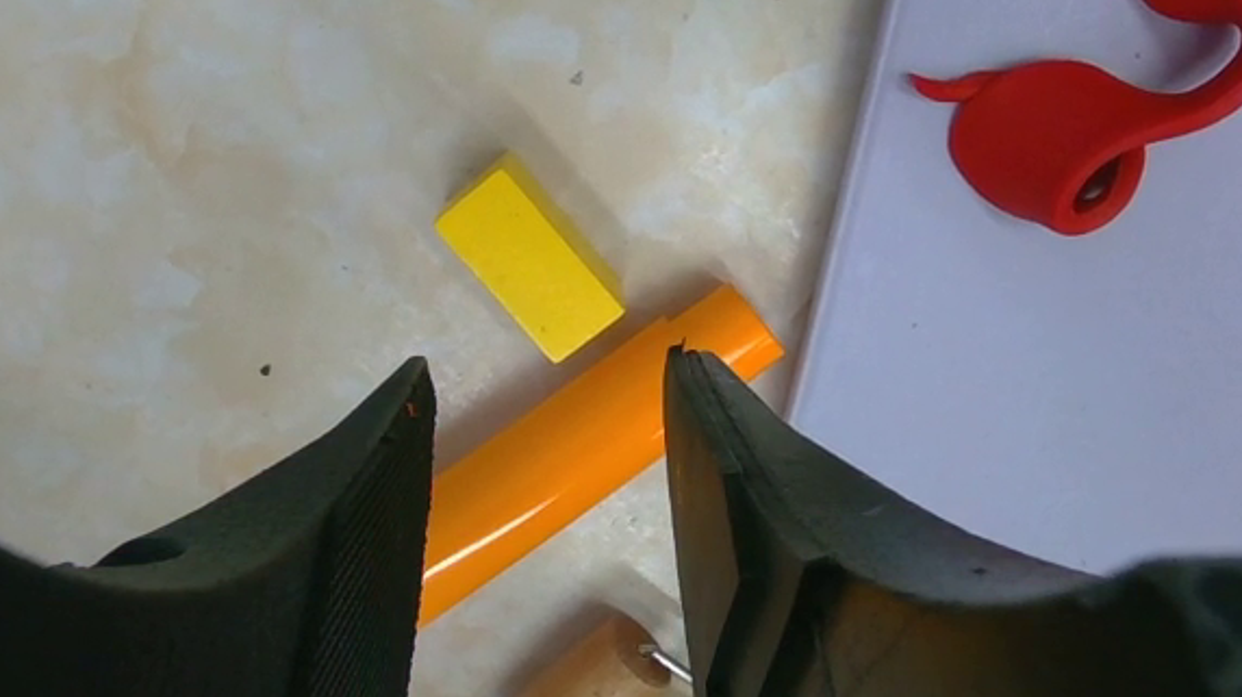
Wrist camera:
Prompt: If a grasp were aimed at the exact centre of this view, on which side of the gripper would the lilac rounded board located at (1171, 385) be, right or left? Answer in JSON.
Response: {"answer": "right"}

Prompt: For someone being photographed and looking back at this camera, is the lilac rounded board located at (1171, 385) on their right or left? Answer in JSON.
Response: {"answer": "left"}

